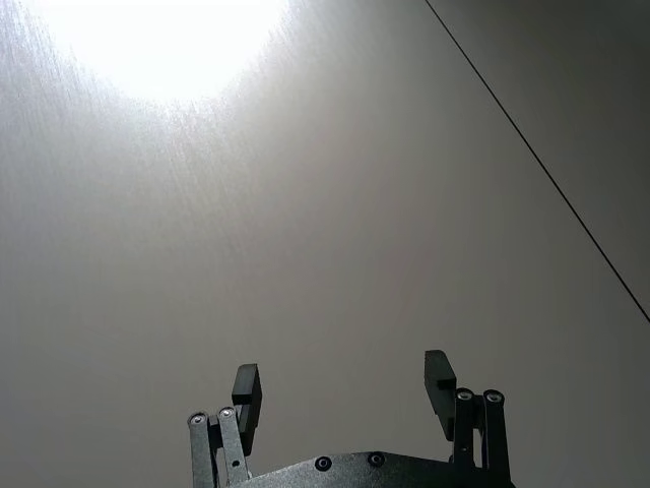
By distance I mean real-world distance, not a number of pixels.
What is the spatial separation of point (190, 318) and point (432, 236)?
11.41 inches

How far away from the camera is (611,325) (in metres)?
0.50

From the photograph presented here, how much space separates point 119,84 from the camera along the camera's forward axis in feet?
1.54

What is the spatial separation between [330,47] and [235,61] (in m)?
0.15

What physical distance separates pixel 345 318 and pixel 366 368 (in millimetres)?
53

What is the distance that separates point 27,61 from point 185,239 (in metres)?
0.29

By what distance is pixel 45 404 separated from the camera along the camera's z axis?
319mm

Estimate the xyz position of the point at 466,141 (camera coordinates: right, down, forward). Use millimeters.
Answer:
(202, -139, 577)

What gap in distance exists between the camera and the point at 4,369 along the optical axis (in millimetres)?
323

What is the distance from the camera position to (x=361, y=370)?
39.3cm

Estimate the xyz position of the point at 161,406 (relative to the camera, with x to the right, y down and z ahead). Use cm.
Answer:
(-14.1, 14.3, 33.9)

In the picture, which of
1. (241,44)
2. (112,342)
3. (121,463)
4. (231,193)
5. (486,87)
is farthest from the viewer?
(486,87)

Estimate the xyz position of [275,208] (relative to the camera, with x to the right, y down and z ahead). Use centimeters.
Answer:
(-5.7, -3.2, 44.7)

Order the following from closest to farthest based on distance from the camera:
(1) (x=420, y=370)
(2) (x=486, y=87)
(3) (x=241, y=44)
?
(1) (x=420, y=370) → (3) (x=241, y=44) → (2) (x=486, y=87)

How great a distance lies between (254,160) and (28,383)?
301mm

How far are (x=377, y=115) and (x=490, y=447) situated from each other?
0.48 meters

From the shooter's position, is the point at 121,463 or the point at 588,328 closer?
the point at 121,463

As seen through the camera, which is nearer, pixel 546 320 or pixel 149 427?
pixel 149 427

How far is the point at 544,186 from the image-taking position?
0.58 meters

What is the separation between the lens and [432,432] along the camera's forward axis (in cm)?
38.4

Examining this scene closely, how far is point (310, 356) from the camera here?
1.266 feet

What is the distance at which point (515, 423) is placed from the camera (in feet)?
1.34

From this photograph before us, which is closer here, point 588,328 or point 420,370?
point 420,370
